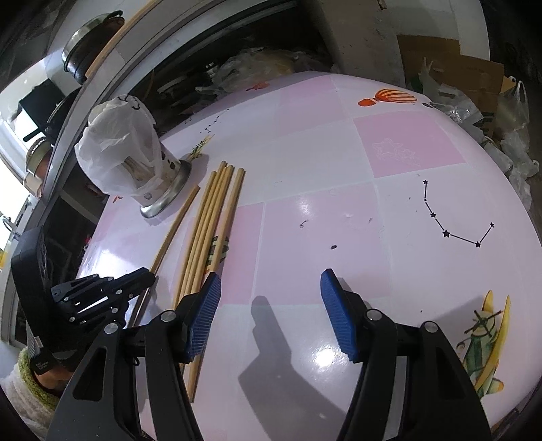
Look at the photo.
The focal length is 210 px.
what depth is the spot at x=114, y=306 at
About 14 cm from the camera.
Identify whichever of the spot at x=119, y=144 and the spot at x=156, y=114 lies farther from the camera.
The spot at x=156, y=114, by depth.
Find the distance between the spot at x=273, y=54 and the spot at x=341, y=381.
approx 62 cm
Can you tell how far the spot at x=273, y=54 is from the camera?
Somewhere near 41 cm.
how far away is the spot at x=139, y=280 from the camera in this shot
The camera is 18 cm from the spot at x=139, y=280.
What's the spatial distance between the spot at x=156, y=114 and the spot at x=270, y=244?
Just about 93 cm.
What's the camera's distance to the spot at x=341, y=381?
I'd estimate 9 cm.
